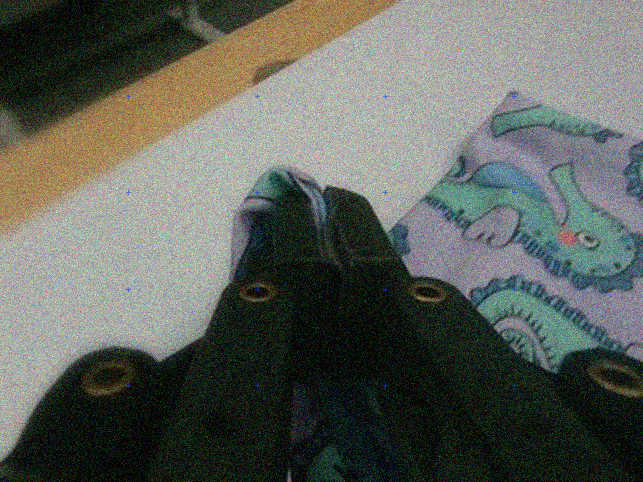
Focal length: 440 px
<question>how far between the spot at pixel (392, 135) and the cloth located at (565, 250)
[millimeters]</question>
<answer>approximately 110 mm</answer>
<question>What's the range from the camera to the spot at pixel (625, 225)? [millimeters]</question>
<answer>approximately 205 mm</answer>
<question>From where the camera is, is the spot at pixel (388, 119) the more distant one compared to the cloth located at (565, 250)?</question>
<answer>yep</answer>
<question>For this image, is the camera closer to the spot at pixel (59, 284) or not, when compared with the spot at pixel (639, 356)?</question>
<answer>nope</answer>
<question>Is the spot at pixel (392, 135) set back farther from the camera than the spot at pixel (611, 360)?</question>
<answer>yep</answer>
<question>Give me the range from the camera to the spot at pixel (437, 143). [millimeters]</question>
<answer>approximately 253 mm</answer>
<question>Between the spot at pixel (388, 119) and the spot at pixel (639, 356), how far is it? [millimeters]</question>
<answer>approximately 169 mm</answer>
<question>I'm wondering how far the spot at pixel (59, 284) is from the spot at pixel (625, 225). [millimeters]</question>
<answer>approximately 262 mm</answer>
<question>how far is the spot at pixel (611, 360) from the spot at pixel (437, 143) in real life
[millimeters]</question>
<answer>approximately 201 mm</answer>
